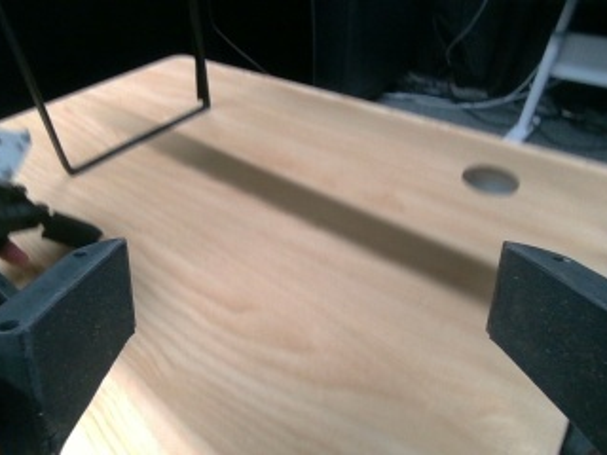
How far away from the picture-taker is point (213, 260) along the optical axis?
259 millimetres

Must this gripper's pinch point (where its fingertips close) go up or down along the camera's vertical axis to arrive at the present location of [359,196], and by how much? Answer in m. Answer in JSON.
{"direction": "up", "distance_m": 0.030}

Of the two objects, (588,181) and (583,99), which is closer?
(588,181)

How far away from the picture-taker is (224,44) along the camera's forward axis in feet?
5.097

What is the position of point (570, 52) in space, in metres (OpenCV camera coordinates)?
(1.015, -0.671, 1.641)

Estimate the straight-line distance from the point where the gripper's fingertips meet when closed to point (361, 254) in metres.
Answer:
0.156

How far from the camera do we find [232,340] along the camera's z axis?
0.215 m

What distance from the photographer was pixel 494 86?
200.4 centimetres

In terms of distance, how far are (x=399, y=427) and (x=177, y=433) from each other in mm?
97

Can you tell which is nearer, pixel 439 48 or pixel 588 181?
pixel 588 181

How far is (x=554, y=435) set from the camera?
7.15 inches

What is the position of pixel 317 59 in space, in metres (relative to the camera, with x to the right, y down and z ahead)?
(0.057, -0.708, 1.743)

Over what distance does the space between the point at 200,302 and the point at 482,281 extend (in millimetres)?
165

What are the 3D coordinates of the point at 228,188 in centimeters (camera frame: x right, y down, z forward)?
(-5.9, -3.1, 32.1)

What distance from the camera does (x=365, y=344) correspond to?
0.702ft

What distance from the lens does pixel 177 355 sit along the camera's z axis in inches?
8.14

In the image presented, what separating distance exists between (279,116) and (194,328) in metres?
0.262

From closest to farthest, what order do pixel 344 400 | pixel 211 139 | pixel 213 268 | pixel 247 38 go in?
1. pixel 344 400
2. pixel 213 268
3. pixel 211 139
4. pixel 247 38

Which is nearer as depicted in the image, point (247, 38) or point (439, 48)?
point (247, 38)

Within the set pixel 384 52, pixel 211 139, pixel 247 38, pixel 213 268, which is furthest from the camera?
pixel 384 52

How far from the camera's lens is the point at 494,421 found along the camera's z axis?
0.185m

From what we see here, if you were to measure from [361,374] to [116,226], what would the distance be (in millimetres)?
196

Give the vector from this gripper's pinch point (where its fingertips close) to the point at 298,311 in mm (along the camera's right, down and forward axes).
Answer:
(-4, 40, 117)

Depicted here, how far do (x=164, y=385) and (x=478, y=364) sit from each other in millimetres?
153

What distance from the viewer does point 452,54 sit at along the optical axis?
201.5 cm

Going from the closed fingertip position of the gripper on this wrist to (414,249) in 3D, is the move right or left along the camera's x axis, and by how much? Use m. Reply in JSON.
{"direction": "right", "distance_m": 0.069}

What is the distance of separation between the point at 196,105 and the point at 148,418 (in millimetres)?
352
